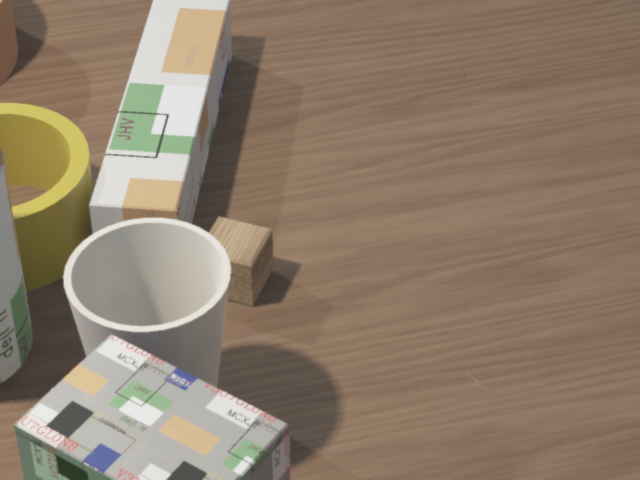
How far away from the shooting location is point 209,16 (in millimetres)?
935

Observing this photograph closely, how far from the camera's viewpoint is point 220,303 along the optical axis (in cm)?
70.2

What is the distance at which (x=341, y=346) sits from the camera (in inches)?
31.45

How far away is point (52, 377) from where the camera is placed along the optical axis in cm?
78.3

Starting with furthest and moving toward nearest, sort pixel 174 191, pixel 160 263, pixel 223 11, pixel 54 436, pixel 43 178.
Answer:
pixel 223 11
pixel 43 178
pixel 174 191
pixel 160 263
pixel 54 436

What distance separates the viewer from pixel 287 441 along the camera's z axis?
2.115 ft

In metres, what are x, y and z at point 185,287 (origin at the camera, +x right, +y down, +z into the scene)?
(-0.061, 0.021, 0.751)

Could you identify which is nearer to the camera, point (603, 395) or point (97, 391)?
point (97, 391)

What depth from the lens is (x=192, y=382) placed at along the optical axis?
0.655 m

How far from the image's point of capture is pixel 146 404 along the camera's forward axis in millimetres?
646

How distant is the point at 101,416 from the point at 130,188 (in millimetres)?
205

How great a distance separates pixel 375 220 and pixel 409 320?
0.075m

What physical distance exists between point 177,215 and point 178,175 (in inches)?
0.99

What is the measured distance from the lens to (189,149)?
84.7cm

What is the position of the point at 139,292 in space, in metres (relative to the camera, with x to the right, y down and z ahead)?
(-0.082, 0.024, 0.755)

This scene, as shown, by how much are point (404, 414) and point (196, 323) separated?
0.410 ft

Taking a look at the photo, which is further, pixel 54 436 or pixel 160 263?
pixel 160 263

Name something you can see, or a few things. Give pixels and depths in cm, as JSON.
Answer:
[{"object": "cup", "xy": [153, 292], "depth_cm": 75.6}]
